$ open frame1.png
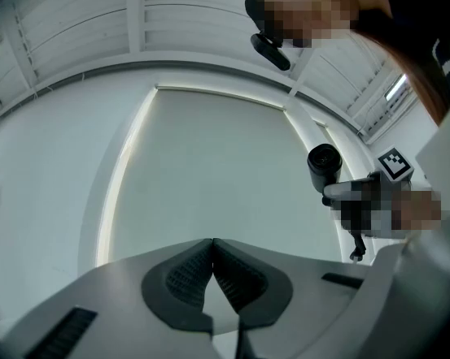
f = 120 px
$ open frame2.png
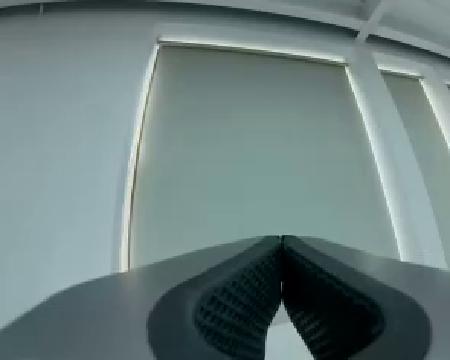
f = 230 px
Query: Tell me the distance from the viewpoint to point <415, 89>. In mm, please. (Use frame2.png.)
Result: 1685 millimeters
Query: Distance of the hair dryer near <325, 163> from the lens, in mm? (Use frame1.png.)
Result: 217 millimeters
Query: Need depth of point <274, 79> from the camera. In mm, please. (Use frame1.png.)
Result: 1211 millimeters
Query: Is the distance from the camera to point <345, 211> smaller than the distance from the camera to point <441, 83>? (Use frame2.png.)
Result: yes
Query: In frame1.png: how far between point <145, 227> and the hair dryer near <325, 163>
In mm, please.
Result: 683 millimeters
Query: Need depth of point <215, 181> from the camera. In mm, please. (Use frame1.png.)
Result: 697 millimeters
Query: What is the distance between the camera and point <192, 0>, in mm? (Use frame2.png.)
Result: 1308 millimeters
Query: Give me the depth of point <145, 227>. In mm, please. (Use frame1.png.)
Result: 484 millimeters
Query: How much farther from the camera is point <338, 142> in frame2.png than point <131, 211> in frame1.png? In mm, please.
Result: 949 millimeters
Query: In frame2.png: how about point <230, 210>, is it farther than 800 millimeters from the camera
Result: yes
